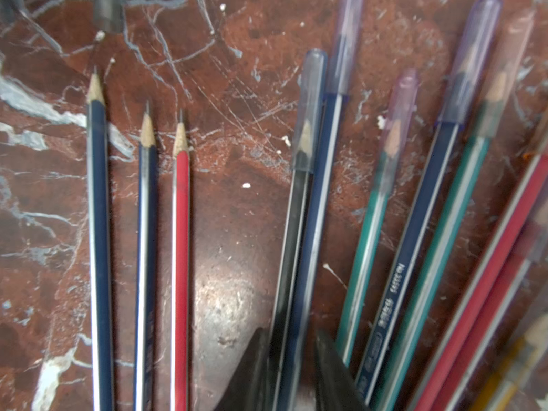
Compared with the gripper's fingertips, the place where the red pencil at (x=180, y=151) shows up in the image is higher.
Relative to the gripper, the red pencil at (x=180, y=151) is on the left.
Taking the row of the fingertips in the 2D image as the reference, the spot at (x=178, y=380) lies below it.
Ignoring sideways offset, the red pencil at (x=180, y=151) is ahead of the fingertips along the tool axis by 1.4 inches.
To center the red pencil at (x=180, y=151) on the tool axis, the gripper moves 1.9 inches to the left and 2.5 inches up.
